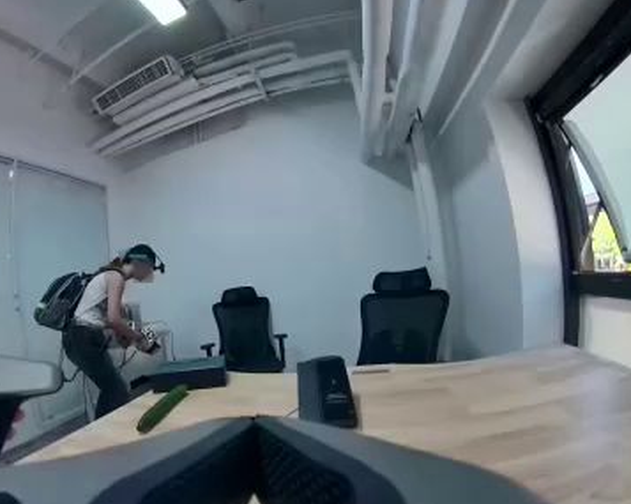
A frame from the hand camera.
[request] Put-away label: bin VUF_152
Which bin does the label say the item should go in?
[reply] The item should go in bin VUF_152.
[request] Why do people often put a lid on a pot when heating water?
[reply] A lid keeps the heat in, so the water boils sooner.
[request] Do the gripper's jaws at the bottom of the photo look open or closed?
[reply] They look closed.
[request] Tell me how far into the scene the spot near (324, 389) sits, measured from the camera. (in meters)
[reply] 0.52 m
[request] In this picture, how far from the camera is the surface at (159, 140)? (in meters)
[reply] 2.46 m
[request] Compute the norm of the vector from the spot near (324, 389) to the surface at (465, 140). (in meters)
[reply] 1.53 m
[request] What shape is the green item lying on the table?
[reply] It is long and thin, like a cucumber.
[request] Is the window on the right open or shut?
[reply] Open
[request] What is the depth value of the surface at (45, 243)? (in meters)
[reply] 1.52 m
